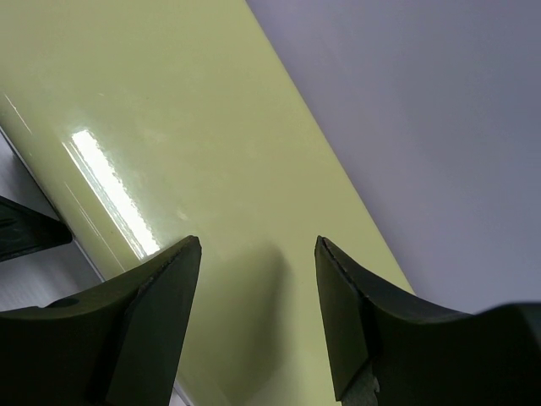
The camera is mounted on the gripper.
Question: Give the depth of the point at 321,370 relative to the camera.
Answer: It's 0.171 m away.

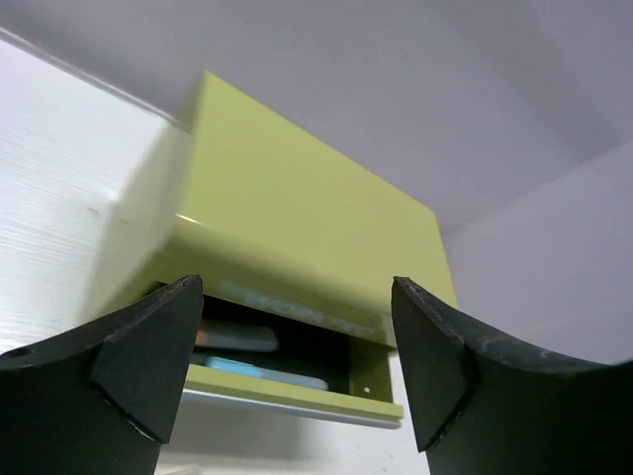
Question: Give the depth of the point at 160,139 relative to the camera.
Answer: It's 0.338 m away.

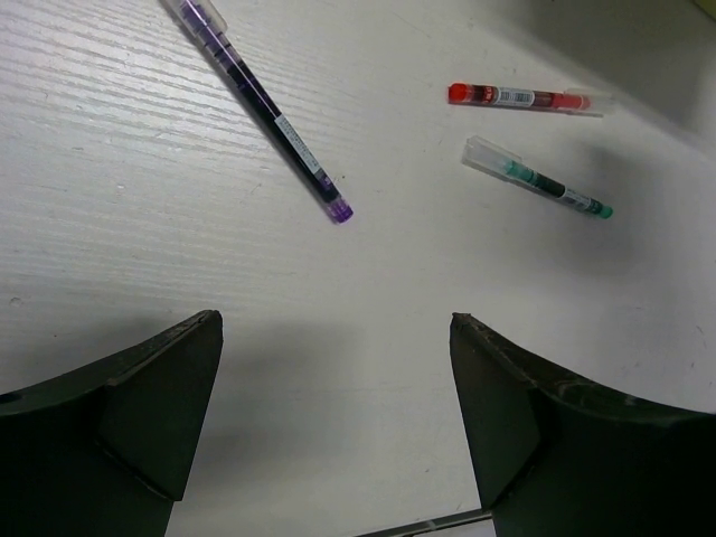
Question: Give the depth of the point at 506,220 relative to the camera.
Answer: It's 0.278 m away.

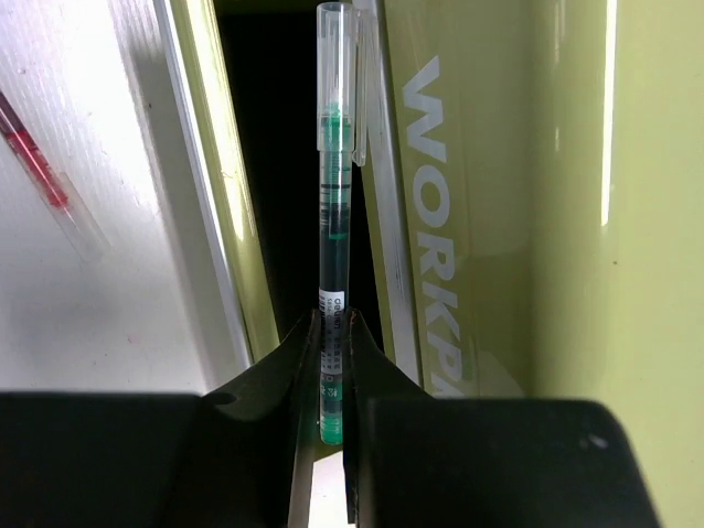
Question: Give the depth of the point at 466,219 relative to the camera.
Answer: It's 0.113 m away.

